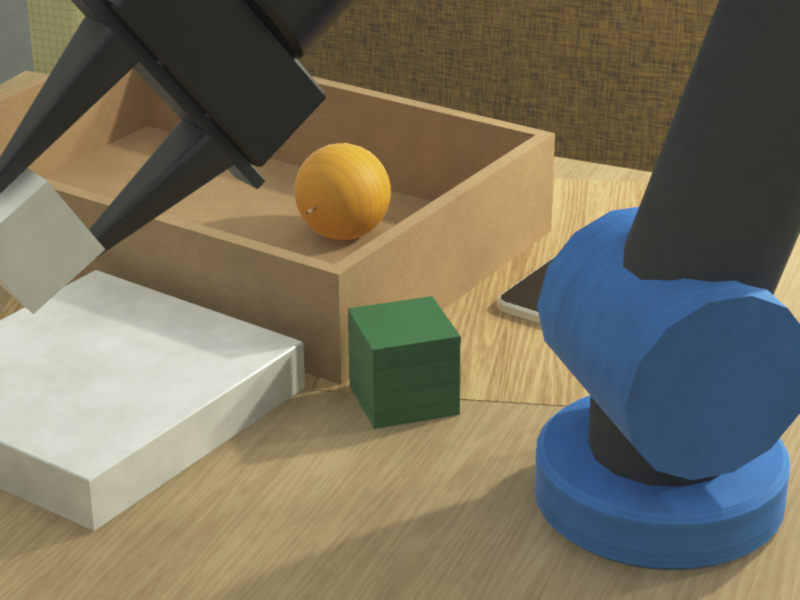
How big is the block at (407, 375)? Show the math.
True size ≈ 7.3 cm
Opposite edges: (396, 301), (414, 421)
Size in the image = √((414 - 396)² + (421 - 301)²) = 121 px
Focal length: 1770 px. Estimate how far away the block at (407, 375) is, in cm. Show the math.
Depth = focal length · true size / size in the image = 1770 · 7.3 / 121 = 106.8 cm
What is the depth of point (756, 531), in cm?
90.8
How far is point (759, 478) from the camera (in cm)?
91.7
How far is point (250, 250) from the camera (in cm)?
107.1
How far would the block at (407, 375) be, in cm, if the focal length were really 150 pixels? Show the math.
Depth = focal length · true size / size in the image = 150 · 7.3 / 121 = 9.0 cm
